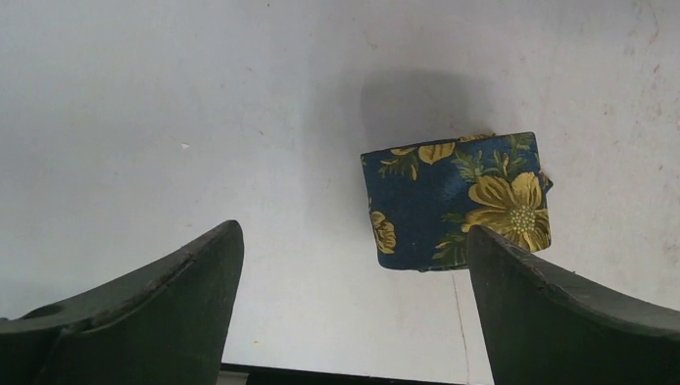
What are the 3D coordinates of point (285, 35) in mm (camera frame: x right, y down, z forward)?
(-31, -90, 241)

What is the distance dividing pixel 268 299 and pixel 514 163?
0.16 metres

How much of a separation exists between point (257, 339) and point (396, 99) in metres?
0.17

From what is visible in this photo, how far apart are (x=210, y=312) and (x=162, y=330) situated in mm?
28

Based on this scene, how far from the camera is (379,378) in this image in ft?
0.89

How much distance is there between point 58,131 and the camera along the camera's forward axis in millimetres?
243

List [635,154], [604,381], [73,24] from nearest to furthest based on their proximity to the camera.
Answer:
[604,381], [73,24], [635,154]

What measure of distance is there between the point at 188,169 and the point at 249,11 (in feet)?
0.32

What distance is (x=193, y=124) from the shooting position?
24.5 centimetres

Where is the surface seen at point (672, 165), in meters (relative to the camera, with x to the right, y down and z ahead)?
(0.215, -0.018, 0.260)

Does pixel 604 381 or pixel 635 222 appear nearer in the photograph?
pixel 604 381

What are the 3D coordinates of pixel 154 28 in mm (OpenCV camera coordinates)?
(-104, -92, 238)

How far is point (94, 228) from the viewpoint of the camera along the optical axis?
0.25 meters

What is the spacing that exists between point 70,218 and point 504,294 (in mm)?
244

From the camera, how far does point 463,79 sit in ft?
0.81

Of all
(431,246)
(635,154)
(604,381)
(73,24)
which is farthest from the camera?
(635,154)

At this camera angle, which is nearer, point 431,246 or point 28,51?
point 431,246

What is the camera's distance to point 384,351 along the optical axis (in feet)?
0.88

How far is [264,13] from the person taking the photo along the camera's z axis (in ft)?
0.78

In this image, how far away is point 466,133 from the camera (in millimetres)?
252

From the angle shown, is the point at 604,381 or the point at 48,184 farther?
the point at 48,184

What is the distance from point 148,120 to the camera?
0.24 m

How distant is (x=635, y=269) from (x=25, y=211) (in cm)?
37.9
